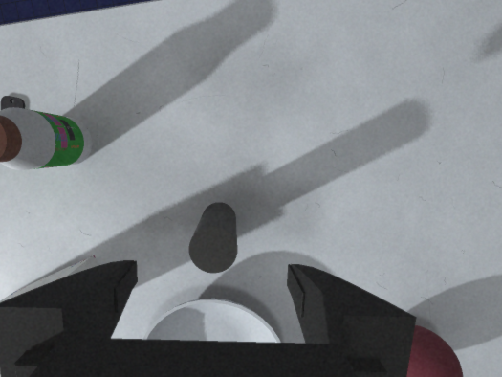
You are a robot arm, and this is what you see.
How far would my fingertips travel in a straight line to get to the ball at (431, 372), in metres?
The gap is 0.212 metres.
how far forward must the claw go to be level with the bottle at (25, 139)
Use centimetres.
5.3 centimetres from the fingertips.
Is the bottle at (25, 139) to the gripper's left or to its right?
Left.
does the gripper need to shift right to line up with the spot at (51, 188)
no
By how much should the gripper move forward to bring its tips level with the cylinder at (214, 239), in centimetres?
Something like 4.2 centimetres.
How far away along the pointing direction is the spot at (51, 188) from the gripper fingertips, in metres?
About 0.132 metres.
